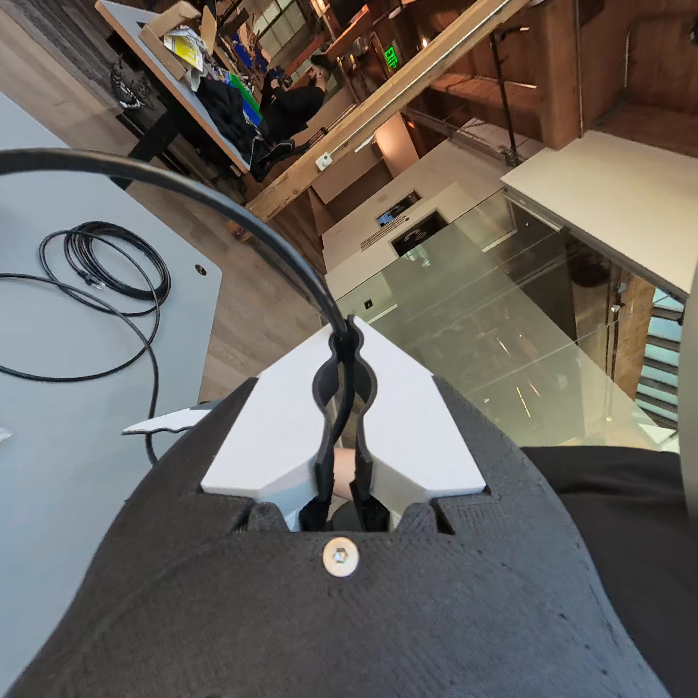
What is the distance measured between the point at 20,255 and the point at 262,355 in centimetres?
180.7

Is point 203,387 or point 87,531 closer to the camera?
point 87,531

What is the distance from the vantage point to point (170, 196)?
2.271 m

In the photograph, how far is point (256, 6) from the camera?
4722 millimetres

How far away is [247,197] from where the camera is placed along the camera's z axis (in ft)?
12.218

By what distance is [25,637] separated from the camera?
0.283 meters

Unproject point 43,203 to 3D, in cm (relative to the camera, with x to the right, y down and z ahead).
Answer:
(-53.7, -25.4, 52.7)

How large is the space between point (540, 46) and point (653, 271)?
1963 millimetres

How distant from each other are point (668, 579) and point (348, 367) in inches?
12.47

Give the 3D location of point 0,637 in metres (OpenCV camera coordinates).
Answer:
(-0.315, 0.261, 0.272)

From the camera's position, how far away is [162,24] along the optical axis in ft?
4.280

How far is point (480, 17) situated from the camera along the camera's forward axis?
209.0cm

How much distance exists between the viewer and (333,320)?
0.118 metres

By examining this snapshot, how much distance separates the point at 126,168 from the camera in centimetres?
8.0

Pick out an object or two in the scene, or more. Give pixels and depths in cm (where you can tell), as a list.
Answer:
- glass railing (495, 338)
- grey tabletop (69, 493): 36.0 cm
- black cable (208, 190)
- wood floor (262, 299): 270.7 cm

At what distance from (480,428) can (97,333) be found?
0.607m

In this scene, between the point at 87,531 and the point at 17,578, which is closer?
the point at 17,578
